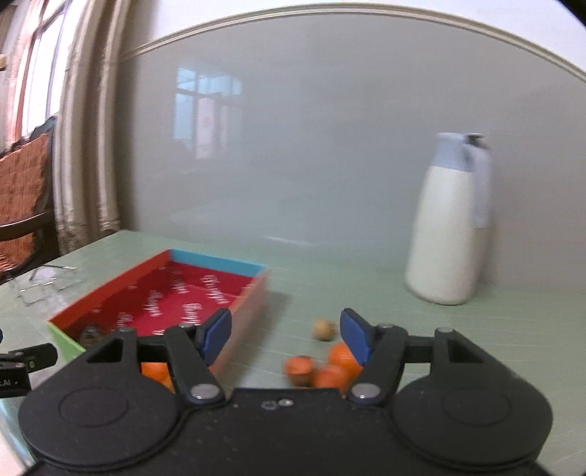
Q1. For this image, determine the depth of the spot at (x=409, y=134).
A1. Around 44.7 cm.

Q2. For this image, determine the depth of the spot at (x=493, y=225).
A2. Around 43.5 cm.

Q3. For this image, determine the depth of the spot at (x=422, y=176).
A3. Around 46.3 cm.

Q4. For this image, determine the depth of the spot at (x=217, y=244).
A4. Around 65.1 cm.

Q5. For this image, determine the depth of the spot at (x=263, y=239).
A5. Around 60.7 cm.

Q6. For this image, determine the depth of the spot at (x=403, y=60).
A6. Around 40.1 cm.

